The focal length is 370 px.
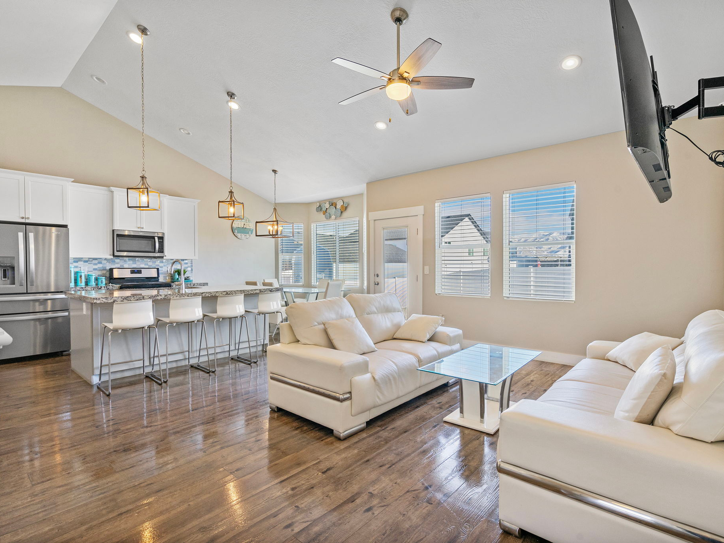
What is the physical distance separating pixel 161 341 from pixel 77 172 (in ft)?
11.2

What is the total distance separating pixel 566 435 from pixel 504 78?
11.0 feet

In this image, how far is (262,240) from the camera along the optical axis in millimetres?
8258

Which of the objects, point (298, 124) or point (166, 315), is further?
point (298, 124)

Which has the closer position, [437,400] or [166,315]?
[437,400]

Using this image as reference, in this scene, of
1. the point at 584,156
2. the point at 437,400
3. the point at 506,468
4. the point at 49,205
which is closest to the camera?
the point at 506,468

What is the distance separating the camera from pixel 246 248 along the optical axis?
7.98 meters

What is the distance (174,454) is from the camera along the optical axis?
240cm

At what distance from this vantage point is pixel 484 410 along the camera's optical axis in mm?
2757

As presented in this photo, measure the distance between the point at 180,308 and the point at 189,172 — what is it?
13.0 ft

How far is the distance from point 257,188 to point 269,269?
5.91ft

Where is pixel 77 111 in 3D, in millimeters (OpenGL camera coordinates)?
(-4338, 2440, -5753)

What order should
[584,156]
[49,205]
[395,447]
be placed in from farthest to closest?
1. [49,205]
2. [584,156]
3. [395,447]

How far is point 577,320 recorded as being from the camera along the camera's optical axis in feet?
14.4

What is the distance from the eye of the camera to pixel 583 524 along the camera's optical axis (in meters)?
1.45

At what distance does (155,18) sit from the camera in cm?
390

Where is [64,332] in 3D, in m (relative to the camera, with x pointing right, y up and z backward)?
(-4.06, -0.84, -5.16)

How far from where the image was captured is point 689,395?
1383mm

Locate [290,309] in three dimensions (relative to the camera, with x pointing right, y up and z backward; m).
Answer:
(-0.60, -0.32, -3.17)

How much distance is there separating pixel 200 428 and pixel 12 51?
4725 millimetres

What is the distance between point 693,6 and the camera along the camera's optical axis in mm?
2610

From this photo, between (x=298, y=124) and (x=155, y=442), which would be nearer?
(x=155, y=442)

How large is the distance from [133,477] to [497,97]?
4.40 m
